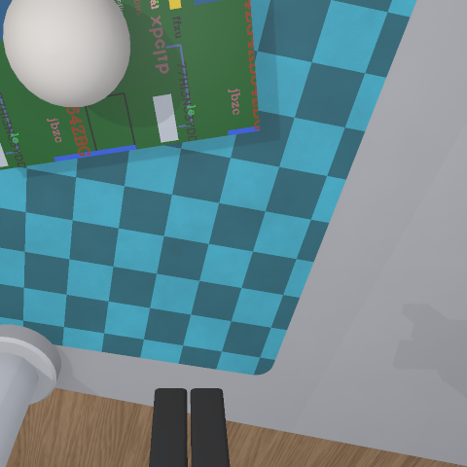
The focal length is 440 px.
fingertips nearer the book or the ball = ball
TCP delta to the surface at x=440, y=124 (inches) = right by 7.2 / up by 0.4 / forward by 9.4
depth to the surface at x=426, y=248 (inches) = 14.4
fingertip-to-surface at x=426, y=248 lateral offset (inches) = right by 7.9
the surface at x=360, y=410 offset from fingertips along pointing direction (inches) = 9.4
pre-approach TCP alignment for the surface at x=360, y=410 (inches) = right by 7.3 / down by 11.4
